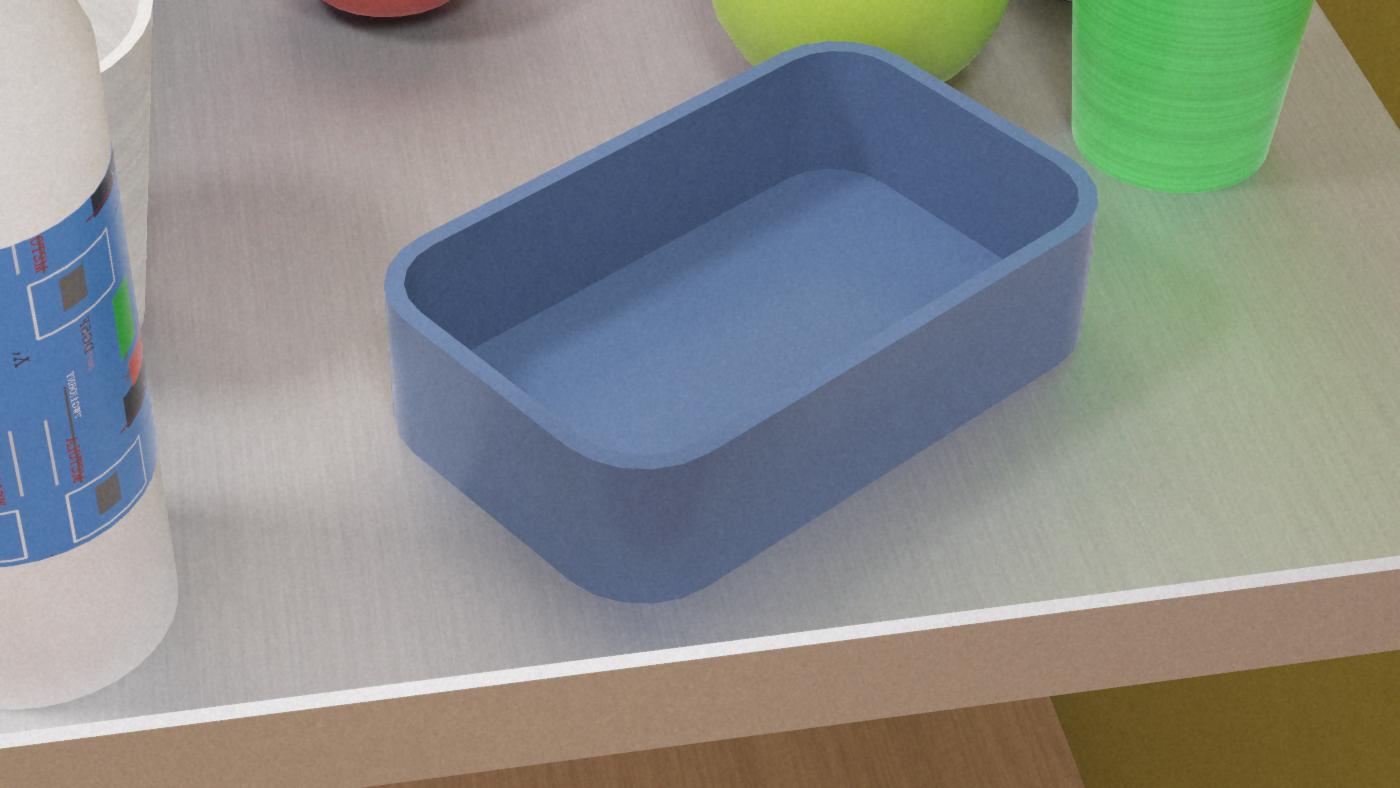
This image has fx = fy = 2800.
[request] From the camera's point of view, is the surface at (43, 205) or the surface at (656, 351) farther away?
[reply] The surface at (656, 351)
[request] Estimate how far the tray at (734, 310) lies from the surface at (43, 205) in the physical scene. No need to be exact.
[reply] 208 millimeters
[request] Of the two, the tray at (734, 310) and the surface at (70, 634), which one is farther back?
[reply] The tray at (734, 310)
